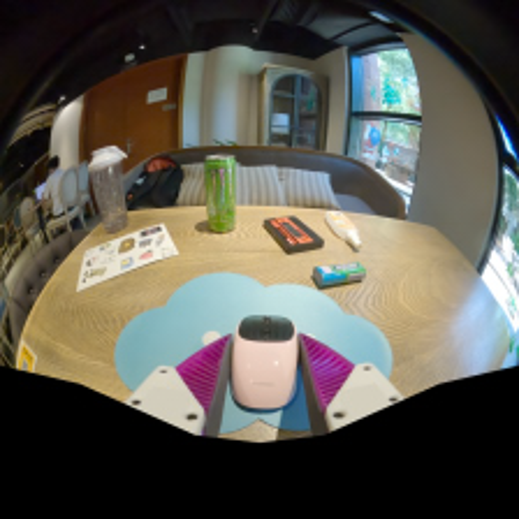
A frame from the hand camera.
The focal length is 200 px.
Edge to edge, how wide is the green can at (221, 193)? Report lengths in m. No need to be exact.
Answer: I'd estimate 0.05 metres.
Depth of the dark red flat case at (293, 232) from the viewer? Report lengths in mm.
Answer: Depth: 391 millimetres.
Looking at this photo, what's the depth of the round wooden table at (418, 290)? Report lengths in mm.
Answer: I'd say 277 millimetres.
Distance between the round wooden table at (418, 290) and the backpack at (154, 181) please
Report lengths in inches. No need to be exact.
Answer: The distance is about 55 inches.
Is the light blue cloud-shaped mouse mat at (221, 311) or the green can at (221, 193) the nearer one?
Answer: The light blue cloud-shaped mouse mat is the nearer one.
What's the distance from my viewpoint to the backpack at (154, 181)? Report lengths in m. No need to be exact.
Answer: 1.11 metres from the camera.
